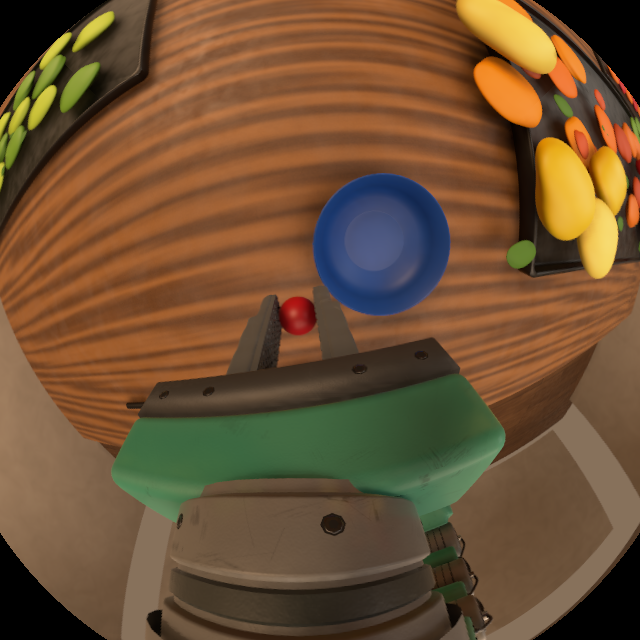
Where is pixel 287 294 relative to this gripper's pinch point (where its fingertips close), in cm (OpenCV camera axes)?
(-3.1, -2.5, 15.9)

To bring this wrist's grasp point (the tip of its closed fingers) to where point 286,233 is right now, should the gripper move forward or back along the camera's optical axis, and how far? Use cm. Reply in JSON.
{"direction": "forward", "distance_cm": 11.7}

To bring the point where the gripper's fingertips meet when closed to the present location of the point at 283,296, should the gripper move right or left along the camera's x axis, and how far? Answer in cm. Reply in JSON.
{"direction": "left", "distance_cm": 3.7}

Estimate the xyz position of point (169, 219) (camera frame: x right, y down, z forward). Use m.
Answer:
(-0.224, -0.150, 0.272)

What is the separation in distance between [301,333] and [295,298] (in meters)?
0.026

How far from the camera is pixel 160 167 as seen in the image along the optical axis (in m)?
0.232

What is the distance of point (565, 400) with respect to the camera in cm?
236.8

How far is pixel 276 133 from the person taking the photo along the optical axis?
0.770 ft

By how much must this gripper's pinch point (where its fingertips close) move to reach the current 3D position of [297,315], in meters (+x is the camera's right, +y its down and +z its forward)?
(0.003, 0.010, -0.025)

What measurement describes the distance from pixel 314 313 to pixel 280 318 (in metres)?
0.025

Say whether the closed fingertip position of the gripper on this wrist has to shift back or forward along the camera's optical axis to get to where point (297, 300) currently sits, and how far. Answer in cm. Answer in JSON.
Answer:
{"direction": "back", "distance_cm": 2.0}

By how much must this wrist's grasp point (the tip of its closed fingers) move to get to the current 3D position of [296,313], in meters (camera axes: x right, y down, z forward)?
(0.002, 0.008, -0.025)

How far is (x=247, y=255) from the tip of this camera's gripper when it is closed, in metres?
0.172

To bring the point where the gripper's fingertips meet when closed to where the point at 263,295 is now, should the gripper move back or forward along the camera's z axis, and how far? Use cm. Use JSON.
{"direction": "forward", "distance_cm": 15.6}

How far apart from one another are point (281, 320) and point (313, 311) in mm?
24

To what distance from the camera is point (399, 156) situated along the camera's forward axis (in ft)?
0.843

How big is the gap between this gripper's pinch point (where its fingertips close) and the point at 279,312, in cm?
2.2

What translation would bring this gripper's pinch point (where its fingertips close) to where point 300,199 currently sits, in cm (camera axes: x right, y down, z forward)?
(-0.8, -14.9, 9.7)

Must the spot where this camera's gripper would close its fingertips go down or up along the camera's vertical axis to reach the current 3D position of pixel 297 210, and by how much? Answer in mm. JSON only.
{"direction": "up", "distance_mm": 135}

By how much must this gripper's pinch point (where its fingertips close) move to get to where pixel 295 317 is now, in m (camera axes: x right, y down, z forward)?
(0.001, 0.011, -0.025)
